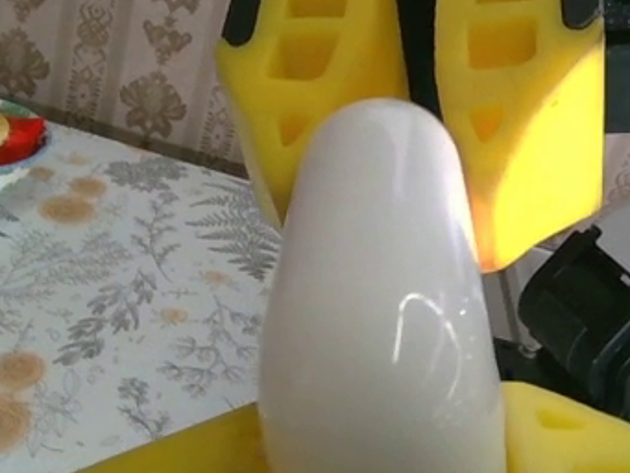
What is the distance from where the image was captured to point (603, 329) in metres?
0.393

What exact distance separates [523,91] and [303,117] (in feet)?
0.106

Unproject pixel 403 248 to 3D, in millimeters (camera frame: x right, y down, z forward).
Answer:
(8, 1, 65)

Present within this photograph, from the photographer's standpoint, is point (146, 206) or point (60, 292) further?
point (146, 206)

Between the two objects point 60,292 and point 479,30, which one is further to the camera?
point 60,292

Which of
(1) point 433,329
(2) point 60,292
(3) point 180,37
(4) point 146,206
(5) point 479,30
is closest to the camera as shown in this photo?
(1) point 433,329

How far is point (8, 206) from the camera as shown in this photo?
22.43 inches

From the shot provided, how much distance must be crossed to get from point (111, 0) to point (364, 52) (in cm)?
64.5

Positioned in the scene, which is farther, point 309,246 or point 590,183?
point 590,183

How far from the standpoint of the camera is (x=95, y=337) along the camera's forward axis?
47.8cm

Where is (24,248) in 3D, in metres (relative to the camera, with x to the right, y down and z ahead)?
(-0.203, 0.007, 0.532)

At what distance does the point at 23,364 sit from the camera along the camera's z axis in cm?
44.5

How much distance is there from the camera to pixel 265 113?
0.355 feet

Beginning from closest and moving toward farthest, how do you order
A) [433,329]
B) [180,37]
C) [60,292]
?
[433,329], [60,292], [180,37]

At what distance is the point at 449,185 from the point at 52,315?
17.71 inches

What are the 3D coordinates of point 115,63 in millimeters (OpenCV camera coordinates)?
(-197, -172, 723)

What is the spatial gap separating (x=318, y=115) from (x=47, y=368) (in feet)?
1.265

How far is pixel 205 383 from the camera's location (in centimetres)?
46.9

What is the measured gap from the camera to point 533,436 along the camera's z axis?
0.074 m

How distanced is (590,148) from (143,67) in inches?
26.30

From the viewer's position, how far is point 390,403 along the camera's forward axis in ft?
0.198

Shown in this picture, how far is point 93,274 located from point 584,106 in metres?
0.470

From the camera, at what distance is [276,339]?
0.220ft
